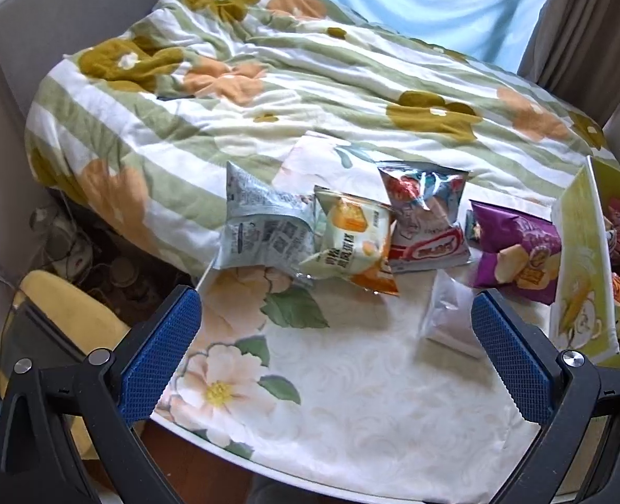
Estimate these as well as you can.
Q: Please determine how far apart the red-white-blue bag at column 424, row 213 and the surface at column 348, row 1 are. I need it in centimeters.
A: They're about 136.2 cm apart.
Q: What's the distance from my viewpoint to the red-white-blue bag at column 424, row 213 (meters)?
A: The depth is 0.321 m.
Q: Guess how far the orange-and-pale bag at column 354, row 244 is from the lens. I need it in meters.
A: Depth: 0.312 m.
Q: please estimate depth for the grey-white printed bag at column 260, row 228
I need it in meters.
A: 0.312 m or so.
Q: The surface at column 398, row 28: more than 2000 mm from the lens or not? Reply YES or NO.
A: NO
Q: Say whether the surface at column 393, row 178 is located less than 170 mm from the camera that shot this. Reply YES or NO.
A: NO
